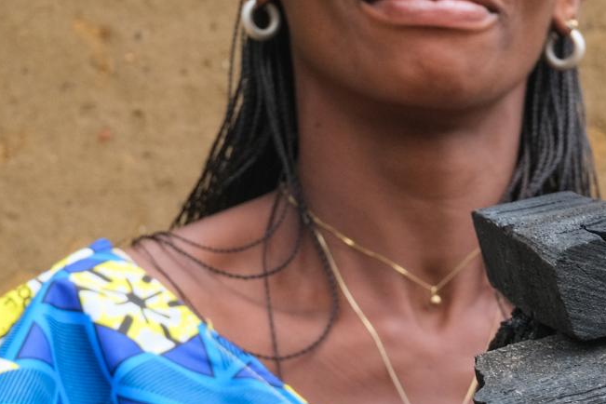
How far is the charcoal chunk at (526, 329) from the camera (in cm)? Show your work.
Edge pixels: (488, 346), (554, 330)
Physical size ~ 2.3 cm
Size in pixels = sqrt((554 - 488)**2 + (346 - 330)**2) = 68 px
Focal length ~ 2190 px
Distance = focal length * physical size / size in pixels = 2190 * 2.3 / 68 = 74.1 cm
